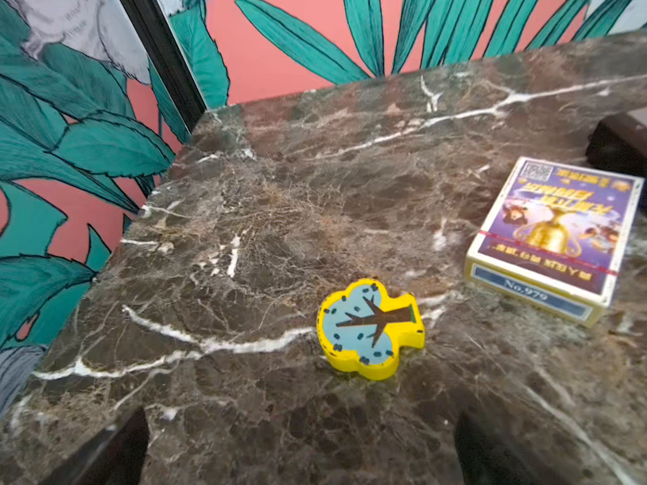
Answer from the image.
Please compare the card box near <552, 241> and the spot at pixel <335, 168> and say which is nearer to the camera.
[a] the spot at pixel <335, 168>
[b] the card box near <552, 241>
b
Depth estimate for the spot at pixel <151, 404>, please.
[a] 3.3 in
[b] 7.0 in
b
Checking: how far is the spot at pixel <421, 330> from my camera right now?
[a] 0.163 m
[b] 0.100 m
a
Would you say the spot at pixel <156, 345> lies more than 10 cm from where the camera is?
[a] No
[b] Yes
b
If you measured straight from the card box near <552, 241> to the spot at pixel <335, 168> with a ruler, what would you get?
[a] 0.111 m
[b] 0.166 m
b
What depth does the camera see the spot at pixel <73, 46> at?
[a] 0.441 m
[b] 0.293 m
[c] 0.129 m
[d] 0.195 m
b
